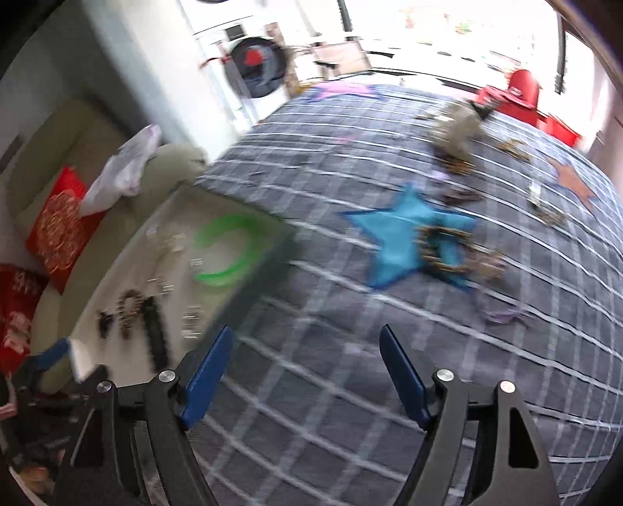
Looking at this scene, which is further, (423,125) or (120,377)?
(423,125)

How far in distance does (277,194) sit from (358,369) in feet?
0.66

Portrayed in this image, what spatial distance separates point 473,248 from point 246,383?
0.725 feet

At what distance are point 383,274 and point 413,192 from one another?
0.10 metres

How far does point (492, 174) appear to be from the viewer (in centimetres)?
20.9

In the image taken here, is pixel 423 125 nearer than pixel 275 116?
Yes

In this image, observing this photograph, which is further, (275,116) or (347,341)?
(275,116)

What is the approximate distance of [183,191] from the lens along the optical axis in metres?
0.28

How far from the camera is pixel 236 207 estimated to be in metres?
0.23

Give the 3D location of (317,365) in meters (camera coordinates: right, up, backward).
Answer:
(0.009, -0.072, -0.163)

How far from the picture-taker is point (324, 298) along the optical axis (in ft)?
0.61

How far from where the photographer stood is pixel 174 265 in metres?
0.24

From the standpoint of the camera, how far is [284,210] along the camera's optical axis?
9.76 inches

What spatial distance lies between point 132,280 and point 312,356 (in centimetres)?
24.6

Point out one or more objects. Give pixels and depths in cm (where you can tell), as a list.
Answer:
- grey checked blanket (312, 389): 15.4 cm
- tray (117, 350): 20.5 cm
- beaded bracelet (444, 249)

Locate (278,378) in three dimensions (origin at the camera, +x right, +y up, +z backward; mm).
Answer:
(-19, -84, -163)

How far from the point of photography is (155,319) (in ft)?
0.67

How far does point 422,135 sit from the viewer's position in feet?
0.89
